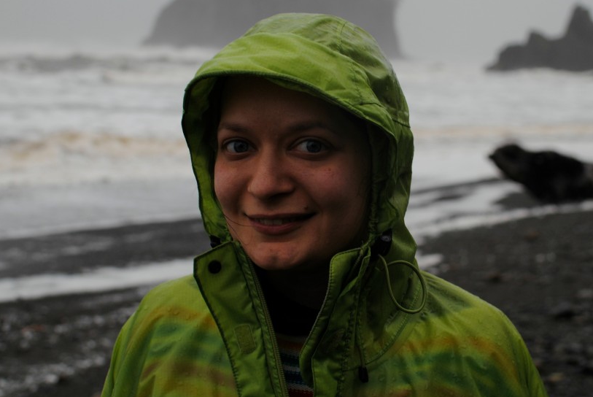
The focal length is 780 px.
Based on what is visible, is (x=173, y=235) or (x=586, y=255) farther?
(x=173, y=235)

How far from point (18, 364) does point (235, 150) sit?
3880mm

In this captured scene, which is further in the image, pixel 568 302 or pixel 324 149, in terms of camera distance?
pixel 568 302

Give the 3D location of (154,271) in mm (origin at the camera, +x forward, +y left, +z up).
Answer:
(7419, 1339, -687)

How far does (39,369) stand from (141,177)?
8.83 metres

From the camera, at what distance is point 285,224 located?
5.94 ft

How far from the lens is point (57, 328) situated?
5.82m

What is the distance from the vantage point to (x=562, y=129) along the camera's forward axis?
81.9ft

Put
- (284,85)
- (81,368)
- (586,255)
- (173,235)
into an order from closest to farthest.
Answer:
1. (284,85)
2. (81,368)
3. (586,255)
4. (173,235)

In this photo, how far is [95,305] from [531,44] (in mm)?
72032

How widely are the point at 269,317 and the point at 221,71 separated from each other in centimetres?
58

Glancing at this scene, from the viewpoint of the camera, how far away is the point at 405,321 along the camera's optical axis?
1.84 m

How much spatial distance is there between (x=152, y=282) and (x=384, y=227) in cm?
541

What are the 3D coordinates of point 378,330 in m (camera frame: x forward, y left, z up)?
(1.82, -0.19, -0.31)

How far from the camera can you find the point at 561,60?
231 ft

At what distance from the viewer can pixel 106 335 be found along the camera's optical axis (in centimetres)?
570

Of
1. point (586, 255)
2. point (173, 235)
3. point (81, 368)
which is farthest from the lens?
point (173, 235)

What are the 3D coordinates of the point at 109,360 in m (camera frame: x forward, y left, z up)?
(5.26, 1.25, -1.09)

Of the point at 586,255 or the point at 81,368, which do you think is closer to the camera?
the point at 81,368

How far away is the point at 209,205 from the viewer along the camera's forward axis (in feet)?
6.82

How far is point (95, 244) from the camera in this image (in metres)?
8.42

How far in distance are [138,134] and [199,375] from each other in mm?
17173

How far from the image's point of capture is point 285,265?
5.92 feet
